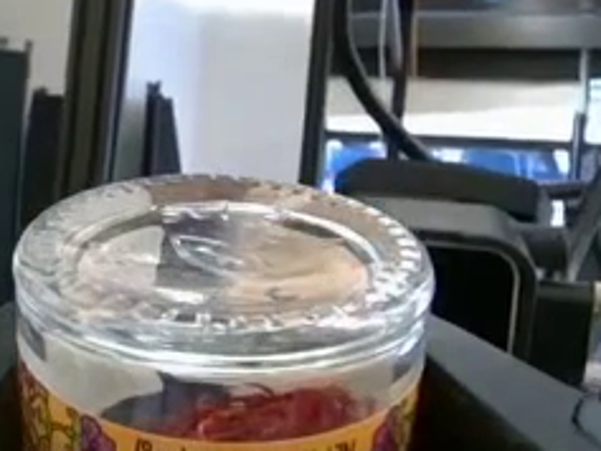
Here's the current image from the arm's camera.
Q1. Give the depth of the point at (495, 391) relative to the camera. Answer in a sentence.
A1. I'd estimate 86 mm.

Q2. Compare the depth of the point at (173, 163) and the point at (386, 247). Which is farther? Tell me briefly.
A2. Probably the point at (173, 163).

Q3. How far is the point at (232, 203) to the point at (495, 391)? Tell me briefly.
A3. Best guess: 33 mm.

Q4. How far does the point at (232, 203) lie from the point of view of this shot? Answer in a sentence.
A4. Its depth is about 91 mm.

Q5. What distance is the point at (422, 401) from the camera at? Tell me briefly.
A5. 100 mm or so.

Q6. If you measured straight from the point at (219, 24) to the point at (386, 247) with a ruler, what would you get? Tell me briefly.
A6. 4282 mm

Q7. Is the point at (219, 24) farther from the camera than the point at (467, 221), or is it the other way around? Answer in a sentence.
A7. That would be the point at (219, 24).

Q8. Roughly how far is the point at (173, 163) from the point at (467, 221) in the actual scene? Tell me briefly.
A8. Around 3774 mm.

